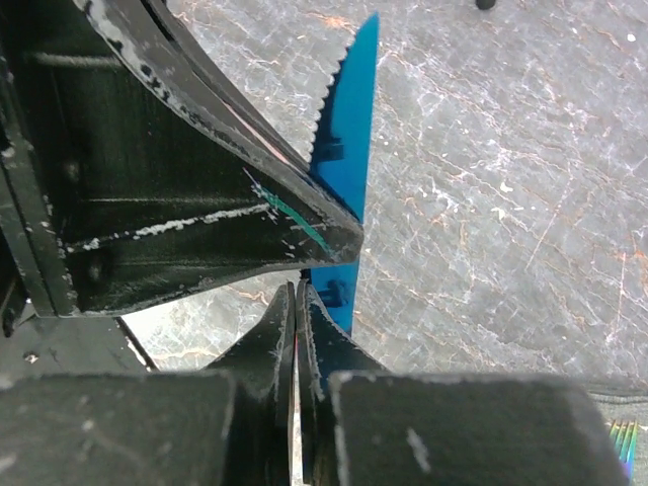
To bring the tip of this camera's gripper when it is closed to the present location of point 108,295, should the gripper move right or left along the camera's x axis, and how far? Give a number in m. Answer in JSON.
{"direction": "left", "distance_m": 0.045}

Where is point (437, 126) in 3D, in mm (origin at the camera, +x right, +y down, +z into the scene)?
(108, -111, 421)

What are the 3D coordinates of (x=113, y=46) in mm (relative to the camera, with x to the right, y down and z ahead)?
(-33, -31, 67)

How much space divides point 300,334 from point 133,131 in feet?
0.189

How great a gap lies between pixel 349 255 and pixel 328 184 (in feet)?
0.075

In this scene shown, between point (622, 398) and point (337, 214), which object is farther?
point (622, 398)

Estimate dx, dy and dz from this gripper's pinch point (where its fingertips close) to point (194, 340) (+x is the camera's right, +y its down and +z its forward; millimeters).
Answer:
(-105, 69, 232)

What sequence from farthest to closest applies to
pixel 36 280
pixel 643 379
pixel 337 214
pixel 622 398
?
pixel 643 379
pixel 622 398
pixel 337 214
pixel 36 280

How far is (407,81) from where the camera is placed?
1.399 feet

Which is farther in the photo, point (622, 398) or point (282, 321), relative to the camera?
point (622, 398)

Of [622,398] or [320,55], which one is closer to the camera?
[622,398]

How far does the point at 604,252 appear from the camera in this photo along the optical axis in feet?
1.345

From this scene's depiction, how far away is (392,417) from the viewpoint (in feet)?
0.106

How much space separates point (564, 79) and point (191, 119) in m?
0.456

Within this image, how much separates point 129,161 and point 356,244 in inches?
2.59

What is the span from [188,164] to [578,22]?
19.22 inches

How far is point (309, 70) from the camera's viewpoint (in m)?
0.424

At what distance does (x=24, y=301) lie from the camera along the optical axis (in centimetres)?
9.7

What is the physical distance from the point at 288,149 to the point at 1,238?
7.0 cm

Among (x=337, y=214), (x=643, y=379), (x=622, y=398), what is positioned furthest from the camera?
(x=643, y=379)

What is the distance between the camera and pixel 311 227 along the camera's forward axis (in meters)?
0.120

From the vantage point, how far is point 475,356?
391 millimetres

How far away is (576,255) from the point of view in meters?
0.408

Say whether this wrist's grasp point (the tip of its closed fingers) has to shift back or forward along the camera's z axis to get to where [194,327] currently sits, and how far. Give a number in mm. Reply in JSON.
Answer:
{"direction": "forward", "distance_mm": 234}

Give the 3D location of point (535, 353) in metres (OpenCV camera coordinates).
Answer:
(0.186, 0.098, 0.394)

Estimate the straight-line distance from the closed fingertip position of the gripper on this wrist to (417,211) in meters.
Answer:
0.280

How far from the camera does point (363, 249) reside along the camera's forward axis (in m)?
0.400
